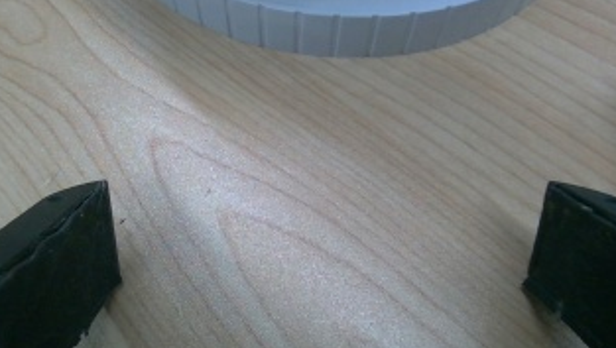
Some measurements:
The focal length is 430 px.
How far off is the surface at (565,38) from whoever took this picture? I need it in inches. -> Close to 5.1 in.
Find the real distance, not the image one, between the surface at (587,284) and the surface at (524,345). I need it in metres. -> Estimated: 0.024 m.
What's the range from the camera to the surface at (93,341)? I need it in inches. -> It's 3.4 in away.
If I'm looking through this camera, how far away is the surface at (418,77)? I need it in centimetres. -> That's 12.1 cm.
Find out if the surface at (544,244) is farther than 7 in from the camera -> no
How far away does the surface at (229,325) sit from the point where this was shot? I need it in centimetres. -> That's 8.9 cm.
